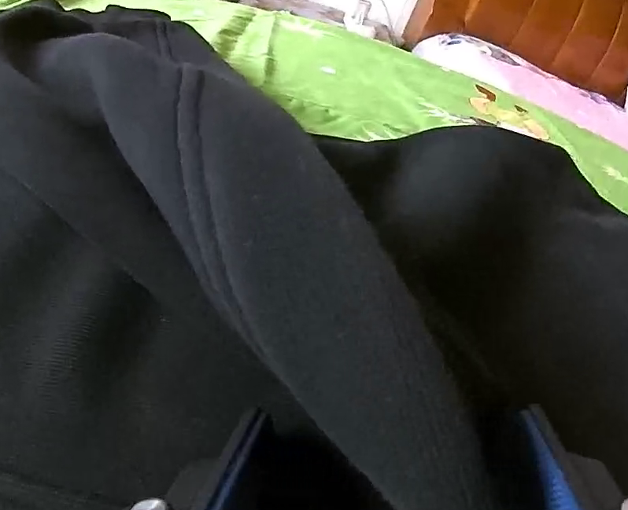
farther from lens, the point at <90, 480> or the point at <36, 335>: point at <36, 335>
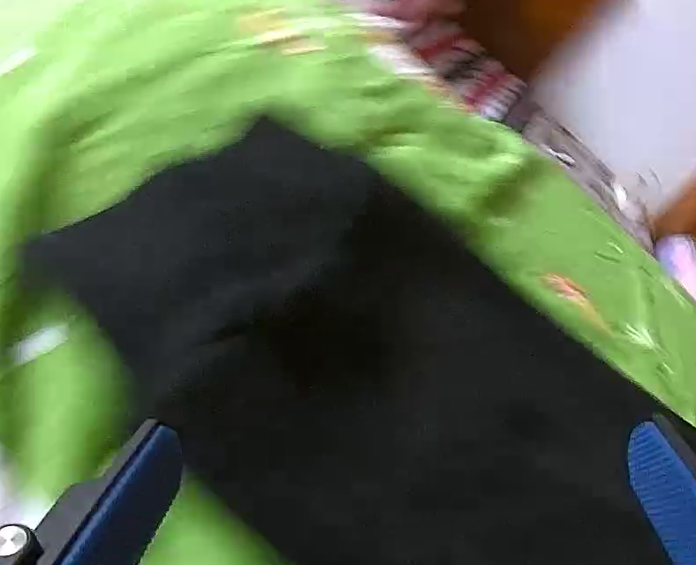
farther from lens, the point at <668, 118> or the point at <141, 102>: point at <668, 118>
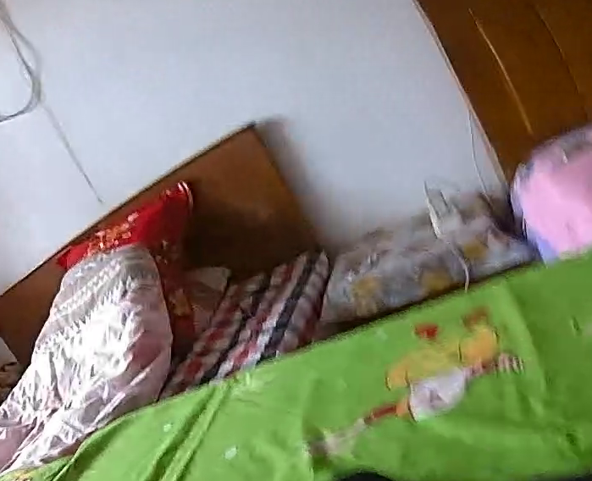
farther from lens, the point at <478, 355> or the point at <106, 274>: point at <106, 274>
